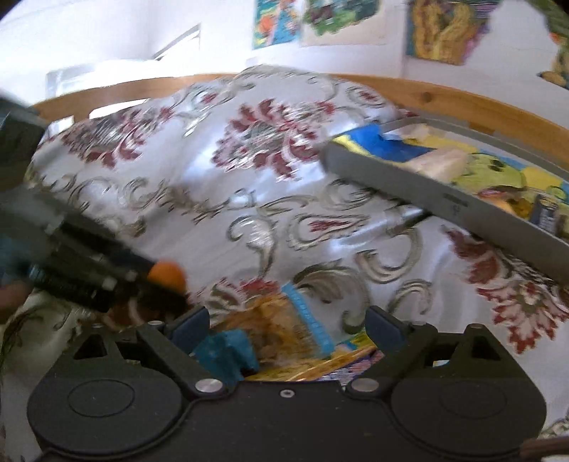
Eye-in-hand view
### Say whether the spot at pixel (x=500, y=151) sits closer to the lens than the spot at pixel (x=69, y=335) does. Return JSON.
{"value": false}

### If you measured from the camera, would the spot at pixel (x=195, y=313) or the spot at pixel (x=290, y=114) be closer? Return JSON.
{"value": "spot at pixel (x=195, y=313)"}

### Tell me if the spot at pixel (x=140, y=197) is beyond 50 cm from the camera. Return JSON.
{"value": false}

